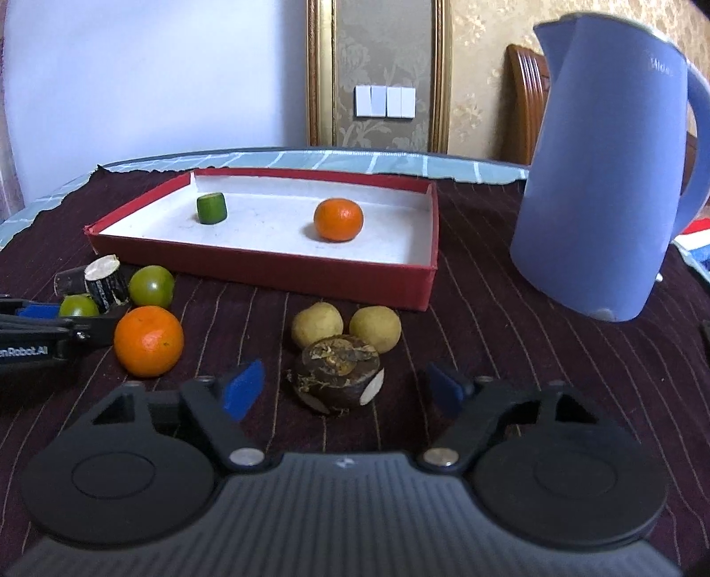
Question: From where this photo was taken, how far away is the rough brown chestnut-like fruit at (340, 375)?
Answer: Its depth is about 14.3 cm.

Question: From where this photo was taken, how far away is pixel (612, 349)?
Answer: Its depth is about 16.7 cm.

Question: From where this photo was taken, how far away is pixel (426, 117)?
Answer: Its depth is about 87.1 cm.

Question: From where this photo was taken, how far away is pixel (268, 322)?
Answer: Its depth is about 20.5 cm.

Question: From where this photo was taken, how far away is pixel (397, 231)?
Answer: Its depth is about 30.7 cm.

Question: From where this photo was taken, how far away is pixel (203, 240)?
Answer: Its depth is about 29.8 cm.

